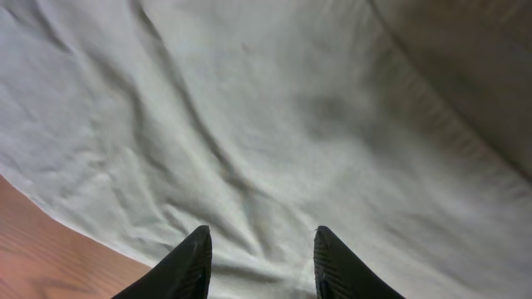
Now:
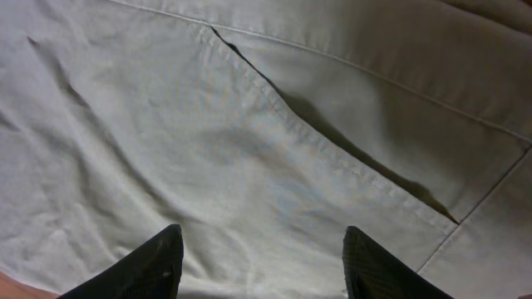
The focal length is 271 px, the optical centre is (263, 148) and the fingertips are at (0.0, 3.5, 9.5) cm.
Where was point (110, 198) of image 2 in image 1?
[165, 150]
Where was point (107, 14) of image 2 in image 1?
out of view
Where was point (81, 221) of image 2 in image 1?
[129, 168]
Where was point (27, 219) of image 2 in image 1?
[69, 154]
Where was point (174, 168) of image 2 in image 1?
[251, 130]
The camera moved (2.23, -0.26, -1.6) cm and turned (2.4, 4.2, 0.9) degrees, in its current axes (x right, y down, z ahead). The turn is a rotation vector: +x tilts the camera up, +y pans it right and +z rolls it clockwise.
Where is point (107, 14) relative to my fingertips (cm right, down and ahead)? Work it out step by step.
In image 1: out of view, so can't triangulate
Depth ≈ 17.3 cm
Right of the camera ≈ -10.1 cm
Down from the camera ≈ -8.7 cm
Offset = (right, down, depth) − fingertips = (-10.1, -8.7, 17.3) − (0.0, 3.5, 9.5) = (-10.1, -12.2, 7.8) cm
If I closed now, would that point be between the fingertips? no
